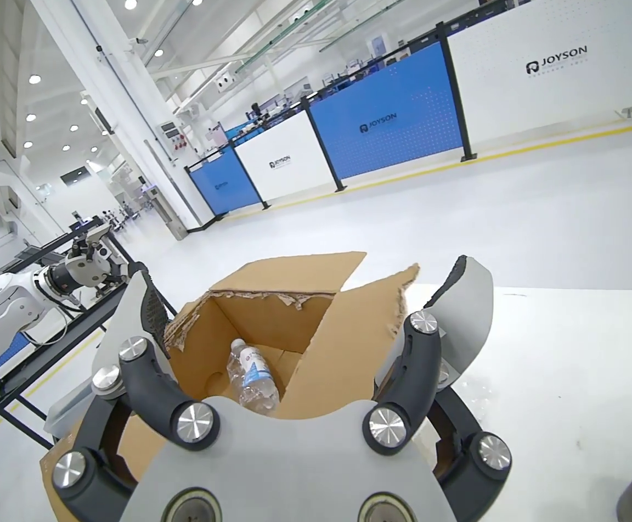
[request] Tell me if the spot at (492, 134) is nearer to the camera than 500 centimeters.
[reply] Yes.
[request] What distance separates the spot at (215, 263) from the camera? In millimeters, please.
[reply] 3062 millimeters.
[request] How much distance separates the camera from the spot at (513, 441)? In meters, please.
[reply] 0.285 meters.
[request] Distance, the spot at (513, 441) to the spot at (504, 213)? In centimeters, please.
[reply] 179.1 centimeters.
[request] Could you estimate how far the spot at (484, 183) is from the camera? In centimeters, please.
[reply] 210.0 centimeters.
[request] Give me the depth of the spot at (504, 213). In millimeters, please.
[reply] 1695 millimeters.
